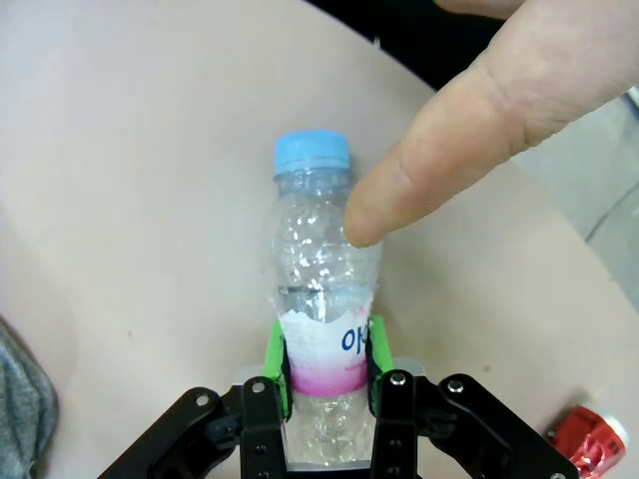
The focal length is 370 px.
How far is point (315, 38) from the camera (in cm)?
17.2
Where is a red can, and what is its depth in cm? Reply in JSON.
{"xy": [589, 436], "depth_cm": 14.4}
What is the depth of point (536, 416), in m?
0.17
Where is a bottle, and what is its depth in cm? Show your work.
Position in the image: (322, 278)
Edge pixels: (271, 295), (372, 299)
Apparent size = √((372 − 271)² + (299 − 295)²) = 101 px
Physical size ≈ 3.5 cm
Distance from the camera = focal length × physical size ÷ apparent size = 370 × 3.5 ÷ 101 = 12.8 cm
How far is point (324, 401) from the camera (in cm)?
12.5
